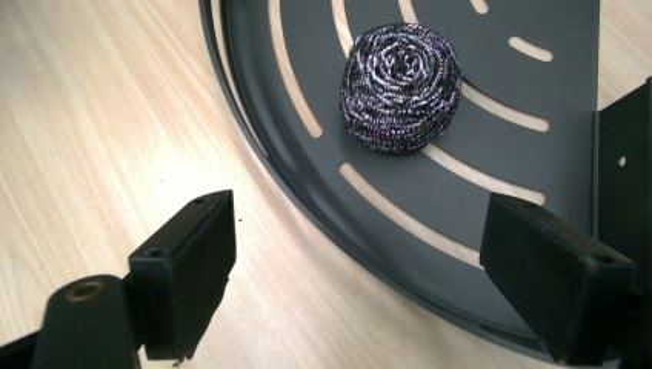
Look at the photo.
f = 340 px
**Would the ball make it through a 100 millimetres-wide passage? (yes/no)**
yes

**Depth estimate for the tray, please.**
about 183 millimetres

